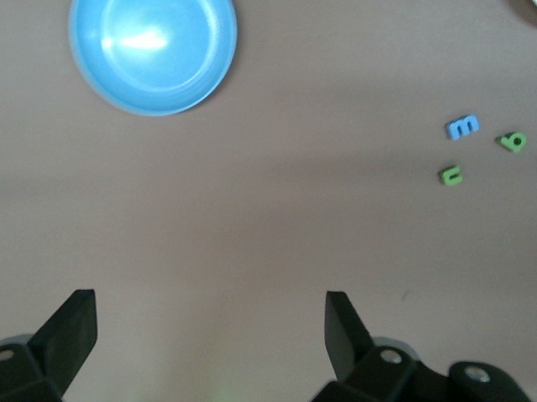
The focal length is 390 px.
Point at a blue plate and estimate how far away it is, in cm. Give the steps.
Position in the image: (153, 18)
Endpoints: (69, 29), (236, 29)
Size in the image = 236 - 69 = 167 px
Actual size ~ 20.2 cm
Distance from the camera = focal length * actual size / size in the image = 390 * 20.2 / 167 = 47.2 cm
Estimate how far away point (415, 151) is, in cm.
53.6
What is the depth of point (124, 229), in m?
0.562
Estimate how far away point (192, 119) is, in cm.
52.3
